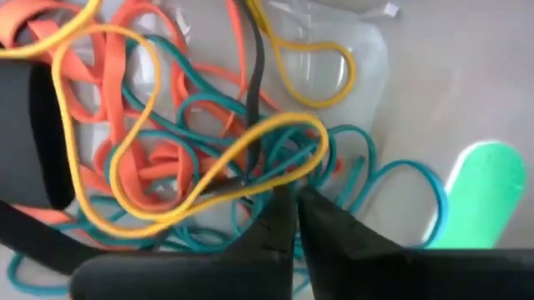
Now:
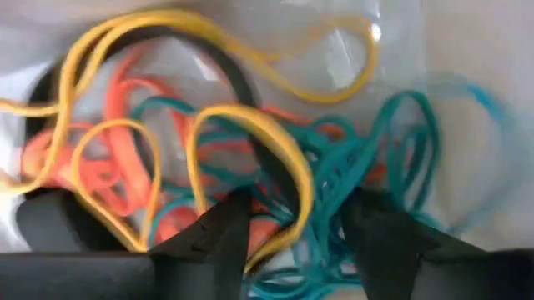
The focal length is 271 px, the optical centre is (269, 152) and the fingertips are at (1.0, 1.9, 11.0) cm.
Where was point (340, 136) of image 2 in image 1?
[311, 136]
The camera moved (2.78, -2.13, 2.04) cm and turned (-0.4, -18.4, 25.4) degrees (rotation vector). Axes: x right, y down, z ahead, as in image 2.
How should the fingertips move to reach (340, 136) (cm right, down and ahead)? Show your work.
In image 1: (311, 136)
Lens distortion: small
With the camera's turn undone = (311, 136) rotated by (0.4, 18.4, -25.4) degrees = (392, 94)
Shift in x = 392 - 340 = 52 px
Pixels from centre = 392 - 269 = 123 px
Depth = (focal length · move right - pixels from centre · move ahead) / shift = (271 · 2.78 - 123 · 2.04) / 52 = (753.38 - 250.92) / 52 = 502.46 / 52 = 9.7 cm
Right of the camera = (x - centre x) · depth / focal length = (340 - 269) · 9.7 / 271 = 2.5 cm
Down from the camera = (y - centre y) · depth / focal length = (136 - 152) · 9.7 / 271 = -0.6 cm
From the fingertips = (right, down, depth) - fingertips = (2.5, -0.6, 9.7) - (1.0, 1.9, 11.0) = (1.5, -2.5, -1.3) cm
Between the fingers? no
